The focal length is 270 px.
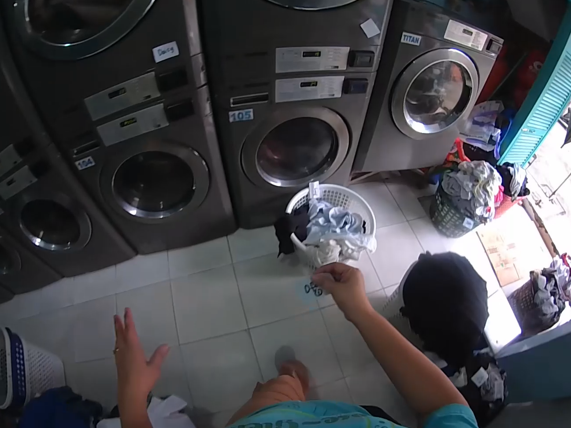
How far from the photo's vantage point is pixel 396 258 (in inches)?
64.18

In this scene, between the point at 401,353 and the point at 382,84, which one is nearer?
the point at 401,353

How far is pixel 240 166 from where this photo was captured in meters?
1.29

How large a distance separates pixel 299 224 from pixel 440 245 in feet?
3.71

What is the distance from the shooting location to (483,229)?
1.92 metres

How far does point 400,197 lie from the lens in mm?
1931

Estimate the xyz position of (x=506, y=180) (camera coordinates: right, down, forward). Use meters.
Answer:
(1.618, -0.327, 1.502)

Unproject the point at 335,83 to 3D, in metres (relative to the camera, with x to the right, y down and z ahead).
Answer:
(0.195, -0.549, 1.014)

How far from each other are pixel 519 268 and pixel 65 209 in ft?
10.62

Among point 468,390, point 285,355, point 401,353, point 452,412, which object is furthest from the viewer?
point 285,355

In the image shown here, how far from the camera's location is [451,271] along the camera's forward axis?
94.5 centimetres

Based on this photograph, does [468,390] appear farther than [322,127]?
No

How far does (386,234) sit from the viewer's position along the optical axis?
1.74 m

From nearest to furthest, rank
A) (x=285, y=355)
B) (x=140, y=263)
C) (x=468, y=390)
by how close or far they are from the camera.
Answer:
(x=468, y=390), (x=285, y=355), (x=140, y=263)

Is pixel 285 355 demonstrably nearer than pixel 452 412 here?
No

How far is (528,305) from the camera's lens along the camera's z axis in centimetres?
112.8

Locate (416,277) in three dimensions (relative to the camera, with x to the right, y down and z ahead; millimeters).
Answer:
(551, 254, 1014)

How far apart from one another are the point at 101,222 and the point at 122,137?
24.50 inches

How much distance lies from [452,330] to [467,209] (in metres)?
0.98

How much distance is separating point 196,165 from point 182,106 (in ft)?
1.12

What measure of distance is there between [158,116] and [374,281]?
1404 millimetres

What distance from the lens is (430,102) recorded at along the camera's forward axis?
150.4 centimetres

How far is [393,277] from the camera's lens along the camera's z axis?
153.0 centimetres
